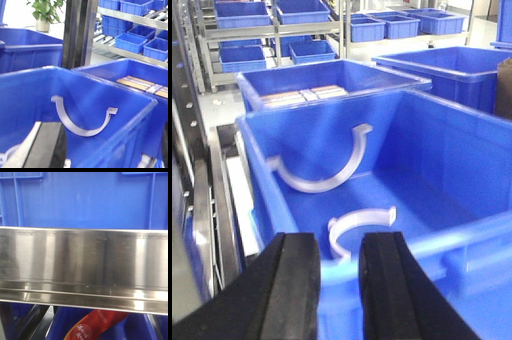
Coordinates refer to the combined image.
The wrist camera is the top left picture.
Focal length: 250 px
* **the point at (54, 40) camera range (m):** 1.231
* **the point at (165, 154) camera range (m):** 0.111
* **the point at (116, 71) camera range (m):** 1.023
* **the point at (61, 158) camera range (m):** 0.116
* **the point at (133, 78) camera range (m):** 1.061
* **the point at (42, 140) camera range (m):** 0.106
